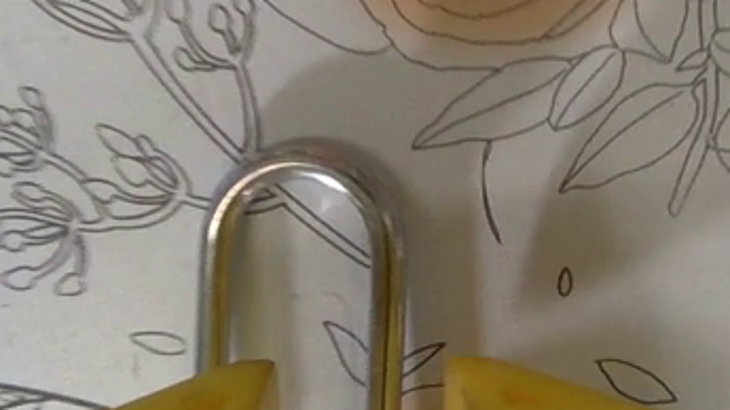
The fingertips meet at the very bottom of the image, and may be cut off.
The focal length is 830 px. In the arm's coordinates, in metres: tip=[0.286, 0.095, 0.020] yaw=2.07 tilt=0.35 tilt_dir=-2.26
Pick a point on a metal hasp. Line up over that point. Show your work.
Metal hasp: pixel (316, 161)
Going straight down, the gripper lands at: (370, 373)
Gap right in the picture ≈ -0.005 m
Gap up in the picture ≈ 0.026 m
Picture right, in the arm's axes = (cos(yaw), sin(yaw)) = (cos(2.07), sin(2.07)) = (-0.479, 0.878)
Picture up, in the arm's axes = (-sin(yaw), cos(yaw)) = (-0.878, -0.479)
Move = gap right × picture right + gap up × picture up = -0.005 × (-0.479, 0.878) + 0.026 × (-0.878, -0.479) = (-0.020, -0.017) m
Target = tip + move = (0.286, 0.095) + (-0.020, -0.017) = (0.266, 0.078) m
Distance to move = √((-0.020)² + (-0.017)²) = 0.026 m
Lined up already (within 0.02 m)? 0.026 ≥ 0.02, so no
